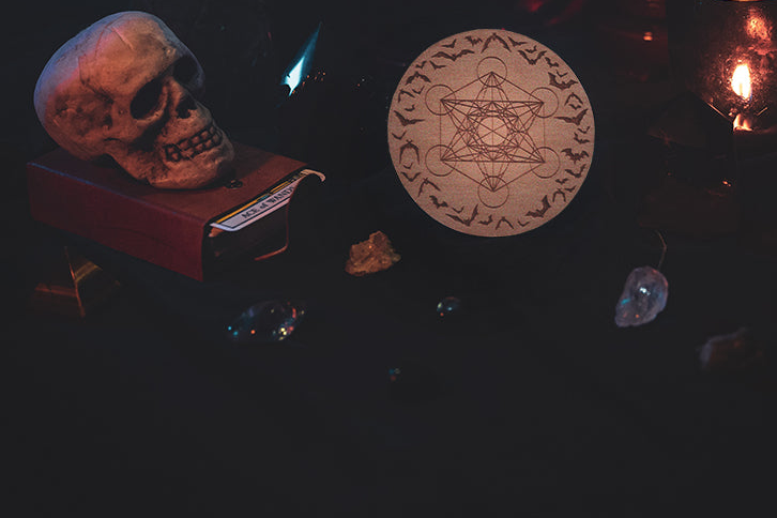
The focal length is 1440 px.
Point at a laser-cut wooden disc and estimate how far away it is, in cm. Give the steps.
Pixel: (490, 132)
Edge pixels: (422, 55), (561, 211)
Span in the image = sqrt((561 - 422)^2 + (211 - 55)^2) = 209 px
True span: about 9.9 cm
Distance from the camera = focal length * true span / span in the image = 1440 * 9.9 / 209 = 68.2 cm
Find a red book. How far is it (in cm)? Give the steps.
Pixel: (170, 212)
Edge pixels: (29, 201), (286, 216)
Span in the image = sqrt((286 - 29)^2 + (216 - 201)^2) = 257 px
True span: about 12.8 cm
Distance from the camera = focal length * true span / span in the image = 1440 * 12.8 / 257 = 71.7 cm
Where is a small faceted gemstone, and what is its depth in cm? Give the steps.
Pixel: (265, 322)
Edge pixels: (228, 333), (304, 311)
Span in the image = sqrt((304 - 228)^2 + (333 - 311)^2) = 79 px
True span: about 3.6 cm
Distance from the camera = focal length * true span / span in the image = 1440 * 3.6 / 79 = 65.6 cm
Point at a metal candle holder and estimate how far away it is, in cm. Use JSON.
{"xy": [747, 30], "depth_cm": 72.5}
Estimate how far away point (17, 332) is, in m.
0.679
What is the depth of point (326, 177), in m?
0.745
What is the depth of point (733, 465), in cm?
58.6
